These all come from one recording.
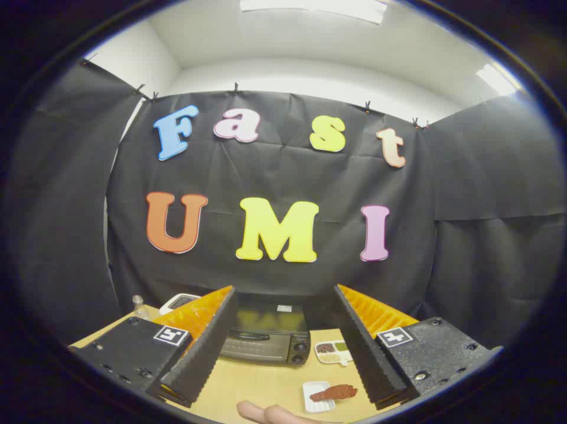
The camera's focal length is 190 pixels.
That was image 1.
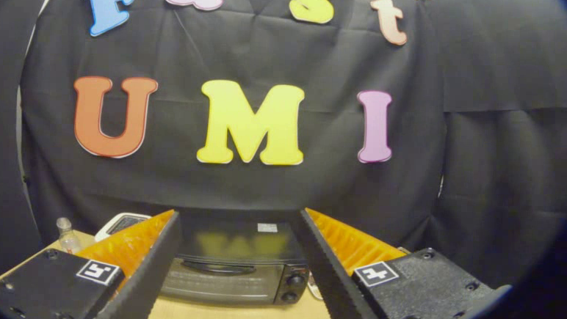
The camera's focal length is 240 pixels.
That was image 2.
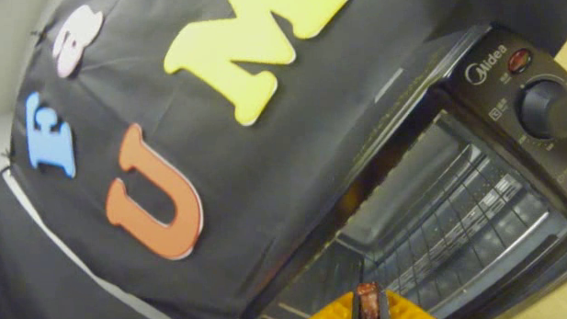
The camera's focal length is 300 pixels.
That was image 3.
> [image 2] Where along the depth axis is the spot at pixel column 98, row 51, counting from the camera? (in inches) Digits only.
21.8
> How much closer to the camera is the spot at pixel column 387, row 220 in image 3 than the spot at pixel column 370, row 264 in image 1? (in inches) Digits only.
16.0
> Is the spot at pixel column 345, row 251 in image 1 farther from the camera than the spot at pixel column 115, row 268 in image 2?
yes
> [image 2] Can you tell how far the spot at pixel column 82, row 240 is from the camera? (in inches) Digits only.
21.8
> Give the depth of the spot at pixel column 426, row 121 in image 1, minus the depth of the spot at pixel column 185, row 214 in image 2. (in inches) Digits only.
12.5
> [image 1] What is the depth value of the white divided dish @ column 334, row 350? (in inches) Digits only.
19.3
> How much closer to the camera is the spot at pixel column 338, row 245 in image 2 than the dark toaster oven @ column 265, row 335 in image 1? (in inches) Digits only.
11.3
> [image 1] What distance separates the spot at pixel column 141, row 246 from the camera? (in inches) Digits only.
28.2
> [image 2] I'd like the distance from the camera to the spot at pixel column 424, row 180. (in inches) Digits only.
36.6
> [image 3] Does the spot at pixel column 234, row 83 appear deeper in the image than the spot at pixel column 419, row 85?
yes
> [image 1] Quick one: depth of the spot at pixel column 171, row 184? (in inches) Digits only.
31.0
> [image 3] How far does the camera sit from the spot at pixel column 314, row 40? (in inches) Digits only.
19.6
